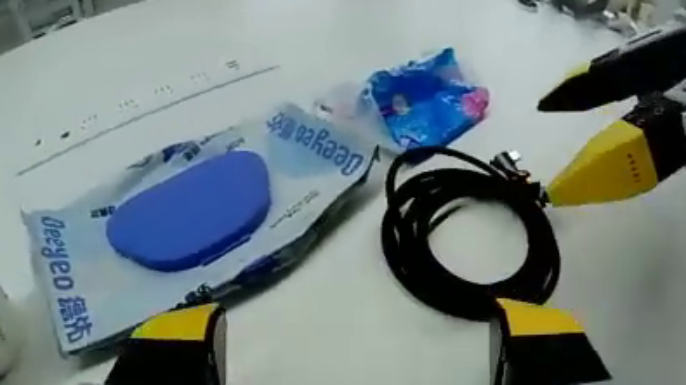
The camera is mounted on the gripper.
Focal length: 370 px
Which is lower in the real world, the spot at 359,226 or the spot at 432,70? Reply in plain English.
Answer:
The spot at 359,226 is lower.
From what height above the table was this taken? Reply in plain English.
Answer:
It's 16.1 cm up.
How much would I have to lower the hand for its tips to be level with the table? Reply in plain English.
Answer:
The tips are 4.5 cm up.
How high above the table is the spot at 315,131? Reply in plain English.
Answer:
It's 2.5 cm up.
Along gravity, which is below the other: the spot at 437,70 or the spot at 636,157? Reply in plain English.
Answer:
The spot at 437,70 is lower.
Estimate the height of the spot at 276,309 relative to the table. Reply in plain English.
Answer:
Its height is 0.0 cm.
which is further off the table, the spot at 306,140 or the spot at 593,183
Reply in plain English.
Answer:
It's the spot at 593,183.
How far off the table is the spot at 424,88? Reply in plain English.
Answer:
It's 2.0 cm up.
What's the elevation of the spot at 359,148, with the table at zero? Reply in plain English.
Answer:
Its height is 2.8 cm.
